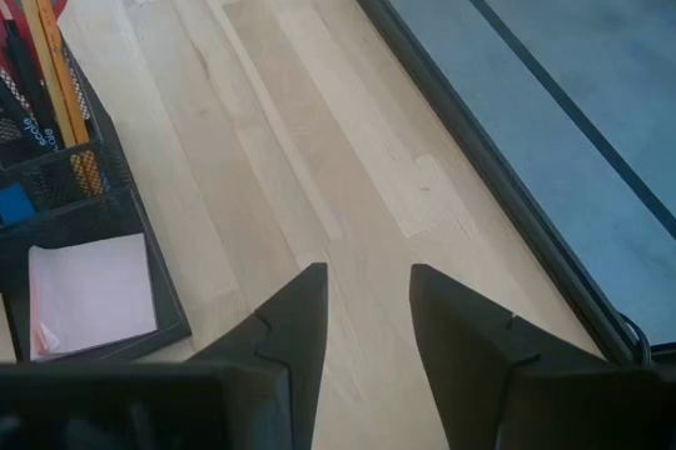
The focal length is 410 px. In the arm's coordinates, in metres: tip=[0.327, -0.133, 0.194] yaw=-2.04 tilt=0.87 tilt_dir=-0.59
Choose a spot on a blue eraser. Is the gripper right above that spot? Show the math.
Blue eraser: at (9, 204)
Going straight down, the gripper lands at: (308, 385)
Offset right in the image ≈ -0.212 m
Offset up in the image ≈ 0.109 m
Image right, in the arm's axes = (cos(yaw), sin(yaw)) = (cos(-2.04), sin(-2.04)) = (-0.452, -0.892)
Image up, in the arm's axes = (-sin(yaw), cos(yaw)) = (0.892, -0.452)
Move = offset right * image right + offset up * image up = -0.212 * (-0.452, -0.892) + 0.109 * (0.892, -0.452) = (0.193, 0.140) m
Goal = tip + move = (0.327, -0.133) + (0.193, 0.140) = (0.520, 0.007) m
Length of the move = sqrt(0.193^2 + 0.140^2) = 0.238 m
Lined up (within 0.02 m)? 0.238 >= 0.02, so no
